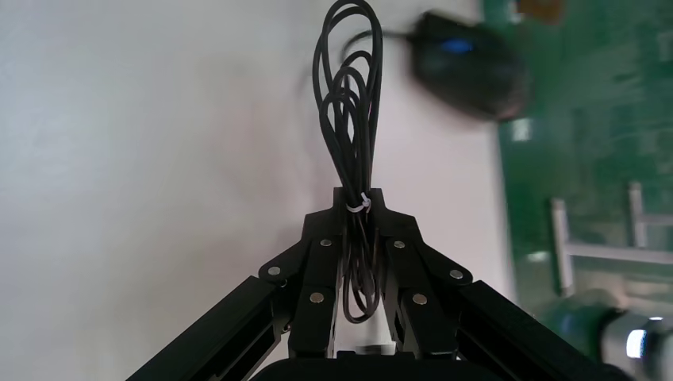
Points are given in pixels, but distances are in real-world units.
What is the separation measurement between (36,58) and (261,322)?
0.163m

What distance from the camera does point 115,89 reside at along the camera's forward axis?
16.7 cm

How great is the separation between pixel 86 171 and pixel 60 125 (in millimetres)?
23

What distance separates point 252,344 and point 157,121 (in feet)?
0.447

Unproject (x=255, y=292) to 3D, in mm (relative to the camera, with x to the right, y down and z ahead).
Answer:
(-22, 26, 90)

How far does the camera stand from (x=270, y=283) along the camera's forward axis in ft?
0.310

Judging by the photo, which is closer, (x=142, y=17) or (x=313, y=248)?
(x=313, y=248)

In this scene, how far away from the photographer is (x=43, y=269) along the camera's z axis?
153 mm

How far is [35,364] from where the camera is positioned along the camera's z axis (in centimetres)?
14.9

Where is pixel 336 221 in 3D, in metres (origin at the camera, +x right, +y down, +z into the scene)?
(-0.001, 0.010, 0.127)

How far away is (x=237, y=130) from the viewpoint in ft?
0.631

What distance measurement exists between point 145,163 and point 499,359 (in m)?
0.172

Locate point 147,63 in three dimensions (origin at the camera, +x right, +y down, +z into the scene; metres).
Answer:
(-0.097, -0.066, 0.174)

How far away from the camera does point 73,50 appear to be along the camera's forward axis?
16.0 cm

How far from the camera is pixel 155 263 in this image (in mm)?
172

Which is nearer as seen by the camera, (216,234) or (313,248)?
(313,248)

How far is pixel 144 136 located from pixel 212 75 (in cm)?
4.8

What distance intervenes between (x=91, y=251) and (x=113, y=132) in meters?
0.057

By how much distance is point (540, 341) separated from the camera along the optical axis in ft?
0.251

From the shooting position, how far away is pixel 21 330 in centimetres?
14.8
